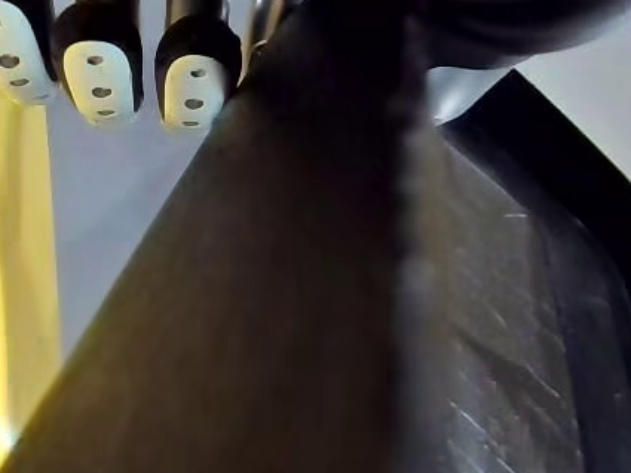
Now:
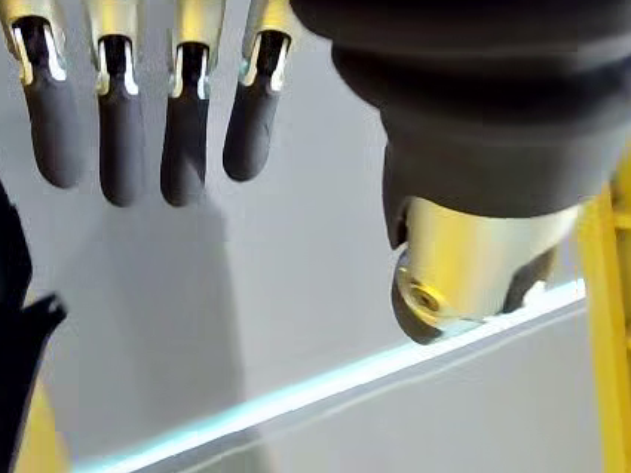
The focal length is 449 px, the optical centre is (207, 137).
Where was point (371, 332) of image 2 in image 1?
hidden
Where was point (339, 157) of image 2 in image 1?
hidden
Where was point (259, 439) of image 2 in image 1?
hidden
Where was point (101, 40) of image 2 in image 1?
moved
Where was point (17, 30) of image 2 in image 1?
moved
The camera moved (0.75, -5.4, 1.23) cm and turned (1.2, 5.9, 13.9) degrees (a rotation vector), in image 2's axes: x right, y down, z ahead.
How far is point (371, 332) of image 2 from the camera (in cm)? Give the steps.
Same point in image 1: hidden, so can't triangulate
Depth ≈ 84.2 cm
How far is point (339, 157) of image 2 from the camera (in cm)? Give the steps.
Same point in image 1: hidden, so can't triangulate
Depth ≈ 80.3 cm
